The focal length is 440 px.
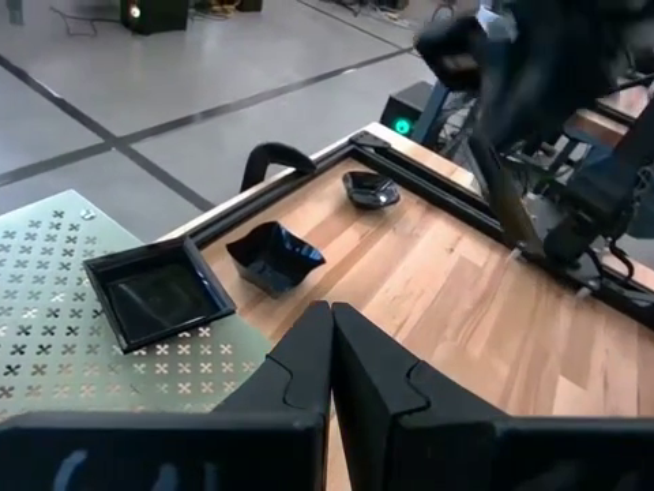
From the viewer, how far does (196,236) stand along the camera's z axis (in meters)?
0.497

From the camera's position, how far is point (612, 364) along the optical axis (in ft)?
1.878

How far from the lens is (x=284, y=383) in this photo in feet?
0.212

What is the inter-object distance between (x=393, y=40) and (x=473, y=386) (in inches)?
208.03

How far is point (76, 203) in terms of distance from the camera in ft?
0.931

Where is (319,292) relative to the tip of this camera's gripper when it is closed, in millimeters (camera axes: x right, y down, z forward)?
(-12, 34, 400)

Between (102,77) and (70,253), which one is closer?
(70,253)

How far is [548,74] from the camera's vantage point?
257 millimetres

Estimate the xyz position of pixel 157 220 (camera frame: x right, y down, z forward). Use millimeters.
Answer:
(-722, -107, 1827)

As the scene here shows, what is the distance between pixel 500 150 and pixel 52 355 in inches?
10.51

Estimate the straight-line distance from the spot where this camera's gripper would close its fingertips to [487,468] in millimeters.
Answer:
70

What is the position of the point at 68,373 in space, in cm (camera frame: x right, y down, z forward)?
(-12.3, 6.1, 20.1)

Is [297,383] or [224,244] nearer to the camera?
[297,383]

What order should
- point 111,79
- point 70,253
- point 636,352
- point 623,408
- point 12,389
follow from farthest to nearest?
point 111,79
point 636,352
point 623,408
point 70,253
point 12,389

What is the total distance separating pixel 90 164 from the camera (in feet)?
6.505

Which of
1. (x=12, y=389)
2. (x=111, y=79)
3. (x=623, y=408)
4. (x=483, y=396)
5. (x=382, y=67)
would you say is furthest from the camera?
(x=382, y=67)

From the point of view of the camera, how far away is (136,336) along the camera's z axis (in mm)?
215

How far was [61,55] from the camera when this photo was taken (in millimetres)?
2685

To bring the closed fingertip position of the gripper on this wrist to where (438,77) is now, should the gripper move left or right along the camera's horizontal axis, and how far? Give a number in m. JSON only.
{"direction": "right", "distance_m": 0.084}

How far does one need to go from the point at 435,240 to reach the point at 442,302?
0.423ft

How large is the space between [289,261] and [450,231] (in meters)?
0.302

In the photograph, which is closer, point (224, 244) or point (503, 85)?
point (503, 85)

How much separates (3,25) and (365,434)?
12.287 ft

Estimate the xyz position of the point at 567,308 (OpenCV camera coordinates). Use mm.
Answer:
(333, 88, 635)

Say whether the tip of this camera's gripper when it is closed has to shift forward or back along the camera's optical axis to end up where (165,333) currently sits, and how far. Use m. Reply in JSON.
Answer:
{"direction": "forward", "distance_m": 0.114}

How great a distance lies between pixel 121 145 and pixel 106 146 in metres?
0.074

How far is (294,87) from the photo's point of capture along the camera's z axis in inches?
132.29
